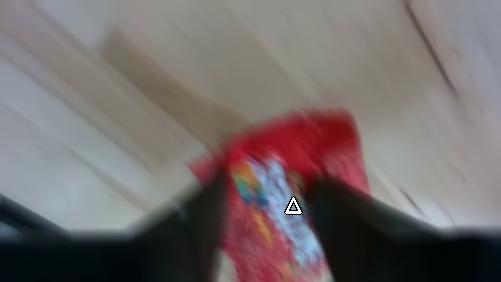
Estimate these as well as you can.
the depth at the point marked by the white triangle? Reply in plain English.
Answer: Roughly 10.6 cm.
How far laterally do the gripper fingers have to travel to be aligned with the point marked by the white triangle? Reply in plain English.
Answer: Best guess: 0.8 cm right.
